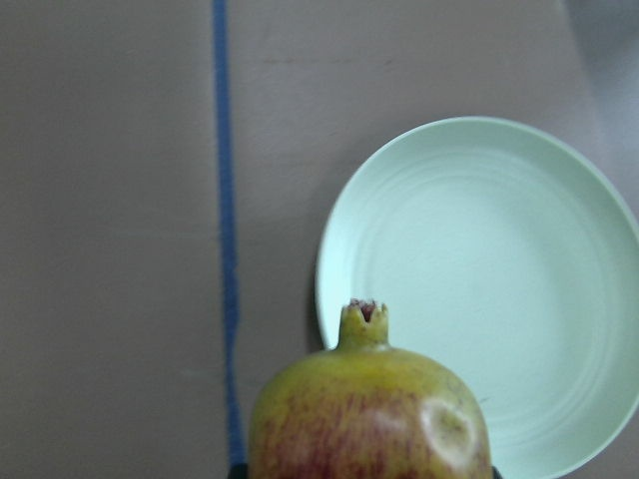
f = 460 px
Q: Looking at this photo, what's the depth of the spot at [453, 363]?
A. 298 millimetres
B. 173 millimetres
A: A
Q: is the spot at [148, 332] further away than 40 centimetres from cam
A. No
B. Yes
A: A
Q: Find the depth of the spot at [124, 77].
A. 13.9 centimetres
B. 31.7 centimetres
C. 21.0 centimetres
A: B
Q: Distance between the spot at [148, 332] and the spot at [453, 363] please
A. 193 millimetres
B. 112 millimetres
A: A
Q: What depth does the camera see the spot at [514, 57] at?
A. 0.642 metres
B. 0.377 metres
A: B
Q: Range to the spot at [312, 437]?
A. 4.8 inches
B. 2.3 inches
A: A
